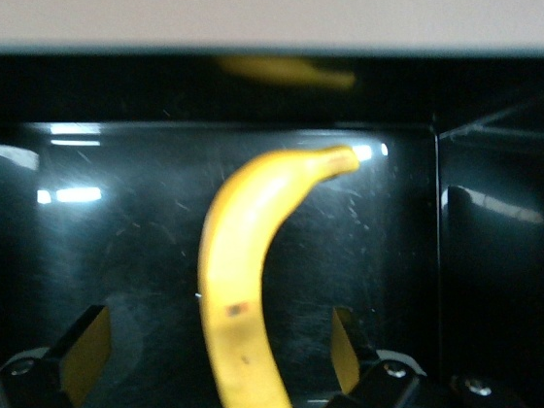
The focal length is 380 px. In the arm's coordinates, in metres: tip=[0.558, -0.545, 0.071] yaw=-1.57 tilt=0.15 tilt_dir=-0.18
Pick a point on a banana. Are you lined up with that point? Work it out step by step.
Banana: at (267, 188)
Going straight down, the gripper lands at: (222, 309)
Gap right in the picture ~ 0.025 m
Gap up in the picture ~ 0.063 m
Picture right, in the arm's axes = (cos(yaw), sin(yaw)) = (cos(-1.57), sin(-1.57)) = (0.001, -1.000)
Picture up, in the arm's axes = (-sin(yaw), cos(yaw)) = (1.000, 0.001)
Move = gap right * picture right + gap up * picture up = 0.025 * (0.001, -1.000) + 0.063 * (1.000, 0.001) = (0.063, -0.025) m
New position = tip + move = (0.558, -0.545) + (0.063, -0.025) = (0.621, -0.570) m
Length of the move = sqrt(0.063**2 + (-0.025)**2) = 0.068 m
Lined up (within 0.02 m)? 0.068 >= 0.02, so no
